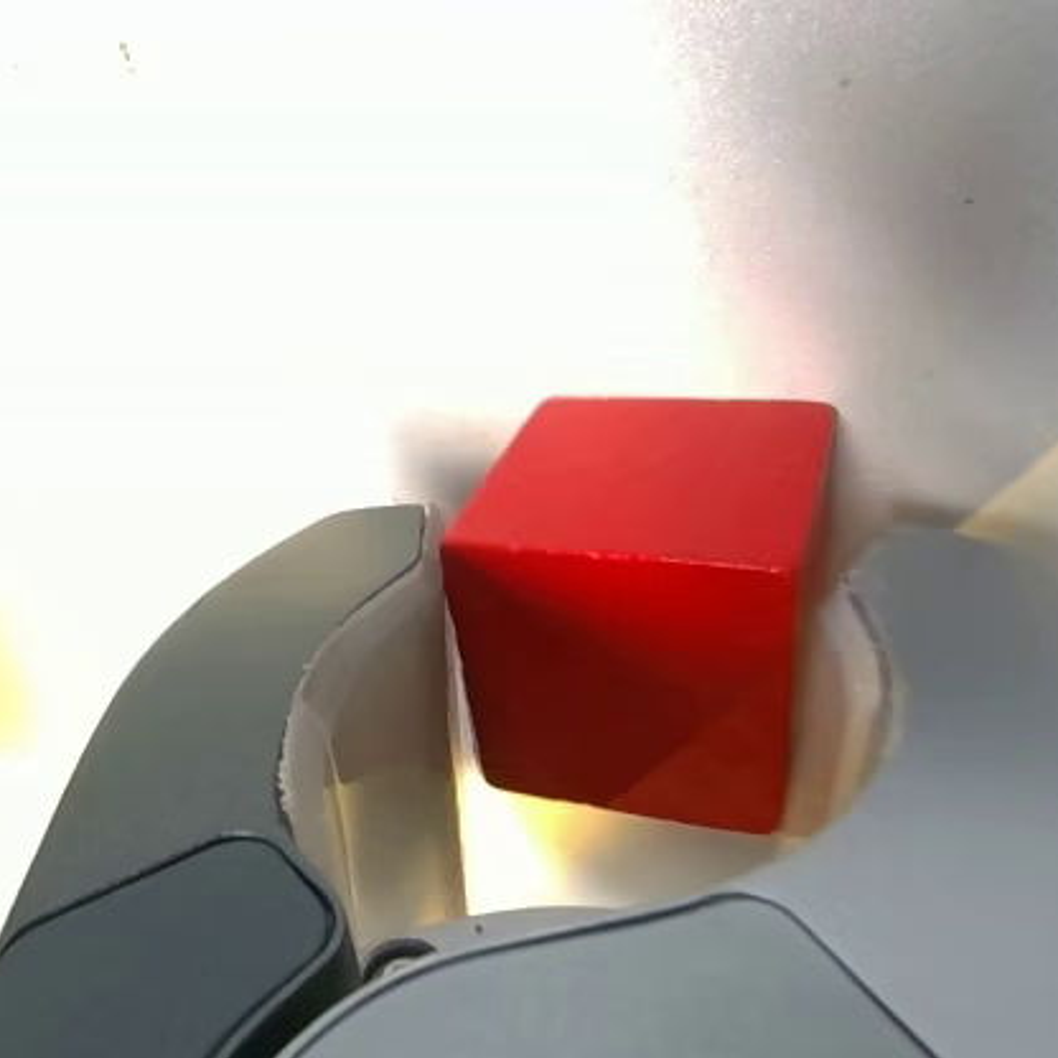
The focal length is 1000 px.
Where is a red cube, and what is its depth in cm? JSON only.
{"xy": [649, 614], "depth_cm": 10.7}
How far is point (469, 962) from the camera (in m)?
0.060
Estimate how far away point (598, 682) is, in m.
0.115
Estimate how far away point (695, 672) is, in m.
0.109
